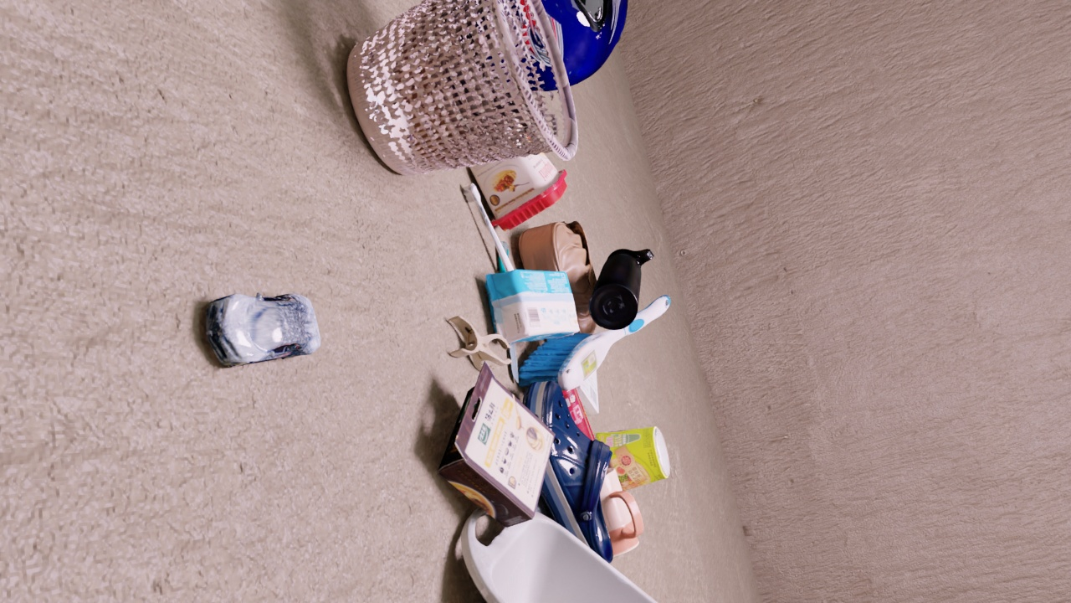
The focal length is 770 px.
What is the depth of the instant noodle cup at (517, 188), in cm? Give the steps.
Edges: (485, 208), (565, 171)
Real span across the line of sight ≈ 12.4 cm
Span in pixels = √((565 − 485)² + (208 − 171)²) = 88 px
Depth = focal length × real span ÷ span in pixels = 770 × 12.4 ÷ 88 = 108.5 cm
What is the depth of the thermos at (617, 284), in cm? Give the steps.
Edges: (629, 249), (607, 329)
Real span across the line of sight ≈ 12.6 cm
Span in pixels = √((629 − 607)² + (329 − 249)²) = 83 px
Depth = focal length × real span ÷ span in pixels = 770 × 12.6 ÷ 83 = 116.9 cm
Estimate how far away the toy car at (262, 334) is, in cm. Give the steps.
Edges: (205, 334), (316, 316)
Real span across the line of sight ≈ 7.9 cm
Span in pixels = √((316 − 205)² + (334 − 316)²) = 112 px
Depth = focal length × real span ÷ span in pixels = 770 × 7.9 ÷ 112 = 54.3 cm
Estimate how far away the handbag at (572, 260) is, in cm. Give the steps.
Edges: (554, 222), (583, 333)
Real span across the line of sight ≈ 17.9 cm
Span in pixels = √((583 − 554)² + (333 − 222)²) = 115 px
Depth = focal length × real span ÷ span in pixels = 770 × 17.9 ÷ 115 = 119.9 cm
